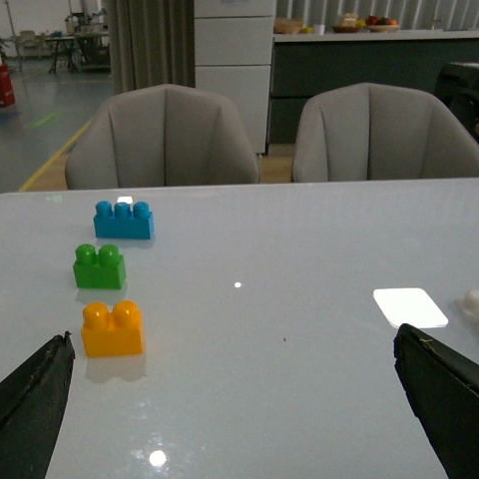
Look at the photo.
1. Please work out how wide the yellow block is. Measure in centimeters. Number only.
6
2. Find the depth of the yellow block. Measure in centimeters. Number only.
42
